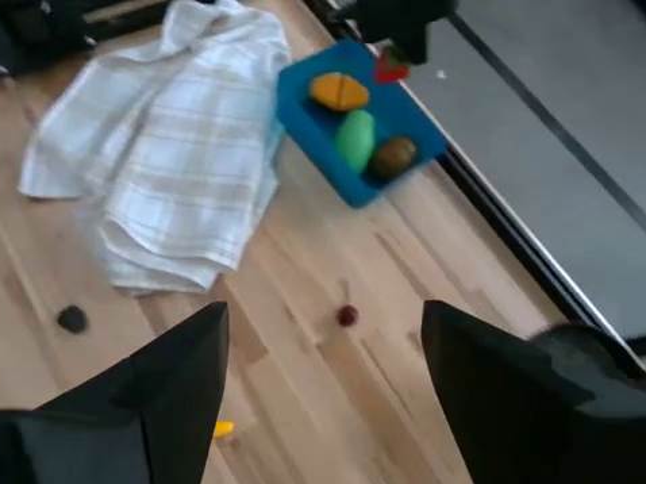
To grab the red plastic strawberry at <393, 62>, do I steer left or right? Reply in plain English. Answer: Pretty sure it's right.
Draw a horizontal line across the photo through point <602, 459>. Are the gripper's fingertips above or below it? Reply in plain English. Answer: In the photo, the gripper's fingertips are above point <602, 459>.
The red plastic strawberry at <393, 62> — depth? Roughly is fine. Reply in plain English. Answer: Somewhere near 14 inches.
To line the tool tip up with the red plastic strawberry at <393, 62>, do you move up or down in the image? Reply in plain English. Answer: It's up.
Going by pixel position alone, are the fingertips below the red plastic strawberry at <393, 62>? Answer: Yes.
